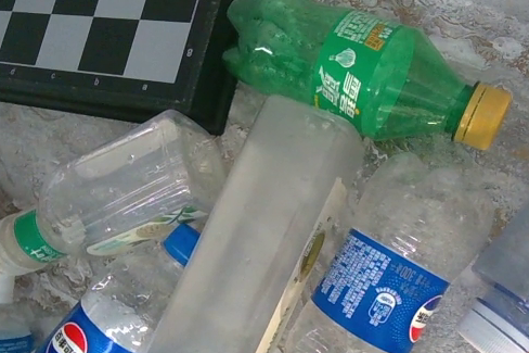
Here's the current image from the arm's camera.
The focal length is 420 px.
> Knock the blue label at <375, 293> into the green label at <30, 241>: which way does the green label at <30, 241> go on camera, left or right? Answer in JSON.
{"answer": "left"}
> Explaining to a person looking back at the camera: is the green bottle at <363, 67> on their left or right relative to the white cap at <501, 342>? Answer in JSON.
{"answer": "right"}
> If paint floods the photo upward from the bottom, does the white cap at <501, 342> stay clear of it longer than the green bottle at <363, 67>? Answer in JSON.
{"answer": "no"}
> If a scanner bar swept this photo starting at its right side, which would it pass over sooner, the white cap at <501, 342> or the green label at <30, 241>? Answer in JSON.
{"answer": "the white cap"}
